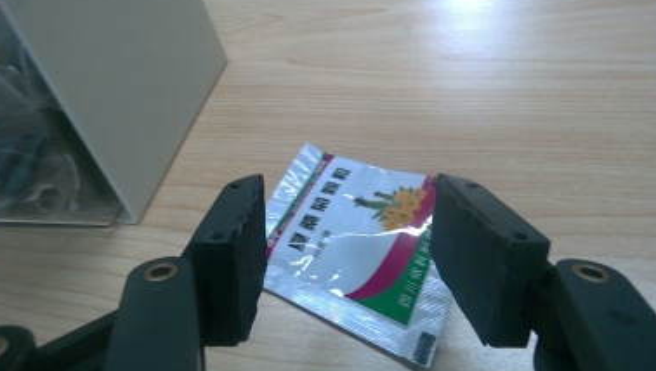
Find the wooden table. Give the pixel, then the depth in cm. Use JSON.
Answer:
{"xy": [512, 87], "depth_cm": 18.9}

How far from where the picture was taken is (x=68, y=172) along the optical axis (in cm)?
15.1

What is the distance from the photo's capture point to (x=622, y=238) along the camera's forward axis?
0.14 meters

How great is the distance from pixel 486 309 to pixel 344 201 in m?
0.09

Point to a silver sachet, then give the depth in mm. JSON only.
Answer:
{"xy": [358, 253], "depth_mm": 145}

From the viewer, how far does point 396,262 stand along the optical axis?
141mm

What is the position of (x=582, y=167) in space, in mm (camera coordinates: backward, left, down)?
(-159, -105, -8)

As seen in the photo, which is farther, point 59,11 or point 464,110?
point 464,110

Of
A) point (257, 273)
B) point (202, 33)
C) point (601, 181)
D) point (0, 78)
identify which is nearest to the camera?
point (257, 273)

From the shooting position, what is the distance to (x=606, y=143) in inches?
6.42

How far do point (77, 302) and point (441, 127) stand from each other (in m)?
0.18

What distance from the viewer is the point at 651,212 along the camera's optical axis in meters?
0.14

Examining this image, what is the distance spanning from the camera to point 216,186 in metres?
0.18

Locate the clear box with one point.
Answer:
(108,87)

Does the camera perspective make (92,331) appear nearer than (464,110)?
Yes

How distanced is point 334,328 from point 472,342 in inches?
1.88

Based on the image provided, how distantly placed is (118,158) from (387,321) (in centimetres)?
13.2

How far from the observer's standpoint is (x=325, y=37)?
24.3 cm

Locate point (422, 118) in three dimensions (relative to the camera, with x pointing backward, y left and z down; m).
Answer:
(-0.188, -0.047, -0.033)

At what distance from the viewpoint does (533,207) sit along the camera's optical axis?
0.15 m
